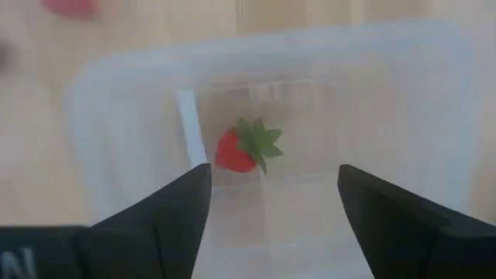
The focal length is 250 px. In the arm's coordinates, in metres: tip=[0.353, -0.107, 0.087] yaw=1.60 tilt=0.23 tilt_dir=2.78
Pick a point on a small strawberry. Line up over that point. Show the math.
Small strawberry: pixel (245, 146)
Spot straight below the gripper: (251, 147)
Gap right in the image ≈ -0.005 m
Gap up in the image ≈ 0.000 m
Image right, in the arm's axes = (cos(yaw), sin(yaw)) = (cos(1.60), sin(1.60)) = (-0.029, 1.000)
Image up, in the arm's axes = (-sin(yaw), cos(yaw)) = (-1.000, -0.029)
Move = gap right · image right + gap up · image up = -0.005 · (-0.029, 1.000) + 0.000 · (-1.000, -0.029) = (0.000, -0.005) m
New position = tip + move = (0.353, -0.107) + (0.000, -0.005) = (0.353, -0.112) m
Distance to move = √(0.000² + (-0.005)²) = 0.005 m
Lined up before the move (within 0.02 m)? 0.005 < 0.02, so yes
